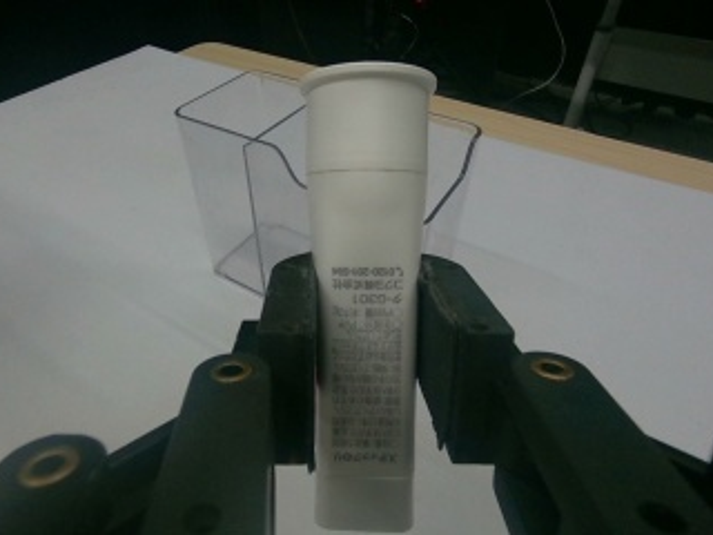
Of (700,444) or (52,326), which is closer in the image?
(700,444)

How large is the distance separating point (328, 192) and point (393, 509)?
5.5cm

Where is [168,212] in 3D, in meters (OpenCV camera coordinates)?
(-0.130, -0.038, 0.325)

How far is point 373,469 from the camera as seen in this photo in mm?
83

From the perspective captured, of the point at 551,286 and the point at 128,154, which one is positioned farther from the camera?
the point at 128,154

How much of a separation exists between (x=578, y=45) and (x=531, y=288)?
5.310ft

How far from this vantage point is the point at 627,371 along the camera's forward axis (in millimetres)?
244

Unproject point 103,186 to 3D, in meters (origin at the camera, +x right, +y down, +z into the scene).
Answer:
(-0.188, -0.061, 0.347)

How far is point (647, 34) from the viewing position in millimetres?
1389

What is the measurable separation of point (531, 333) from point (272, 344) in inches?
8.61

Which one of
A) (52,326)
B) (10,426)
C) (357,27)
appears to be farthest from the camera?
(357,27)

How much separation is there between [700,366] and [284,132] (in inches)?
9.13

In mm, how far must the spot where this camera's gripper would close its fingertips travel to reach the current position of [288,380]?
45

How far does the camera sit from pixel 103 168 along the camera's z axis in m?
0.36

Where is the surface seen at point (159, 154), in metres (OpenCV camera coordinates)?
(-0.161, -0.092, 0.382)

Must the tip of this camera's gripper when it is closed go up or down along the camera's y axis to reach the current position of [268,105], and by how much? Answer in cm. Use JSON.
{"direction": "up", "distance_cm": 9.3}

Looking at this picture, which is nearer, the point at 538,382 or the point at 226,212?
the point at 538,382

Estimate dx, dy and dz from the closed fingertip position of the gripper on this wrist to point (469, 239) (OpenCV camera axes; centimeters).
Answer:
(7.0, -2.4, 20.1)

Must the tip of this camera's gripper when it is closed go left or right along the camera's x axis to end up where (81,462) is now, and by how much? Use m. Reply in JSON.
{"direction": "left", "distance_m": 0.032}

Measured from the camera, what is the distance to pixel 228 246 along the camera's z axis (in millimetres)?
258

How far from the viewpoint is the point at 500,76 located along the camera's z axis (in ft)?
5.82

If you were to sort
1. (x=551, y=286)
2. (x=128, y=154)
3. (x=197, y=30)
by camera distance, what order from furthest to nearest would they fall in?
(x=197, y=30), (x=128, y=154), (x=551, y=286)

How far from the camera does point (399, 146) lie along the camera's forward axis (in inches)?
2.91

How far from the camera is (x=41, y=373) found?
22.7cm

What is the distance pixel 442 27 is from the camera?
1690mm

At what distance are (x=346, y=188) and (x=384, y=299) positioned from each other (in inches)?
0.75

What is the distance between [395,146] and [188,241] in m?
0.26
